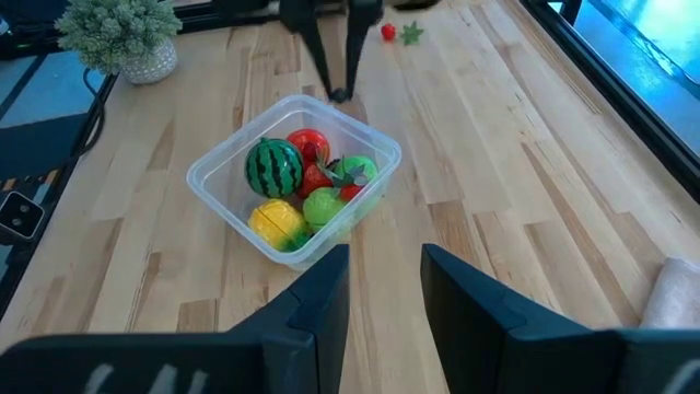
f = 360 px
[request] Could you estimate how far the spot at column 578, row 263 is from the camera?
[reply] 35.3 cm
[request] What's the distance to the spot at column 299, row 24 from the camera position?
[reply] 28.8 cm
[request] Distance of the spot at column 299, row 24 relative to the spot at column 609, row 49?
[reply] 49.2 cm
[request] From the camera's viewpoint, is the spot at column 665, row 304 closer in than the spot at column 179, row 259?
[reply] yes
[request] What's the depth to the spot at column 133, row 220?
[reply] 42.6 cm
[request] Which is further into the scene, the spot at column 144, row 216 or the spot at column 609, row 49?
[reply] the spot at column 609, row 49
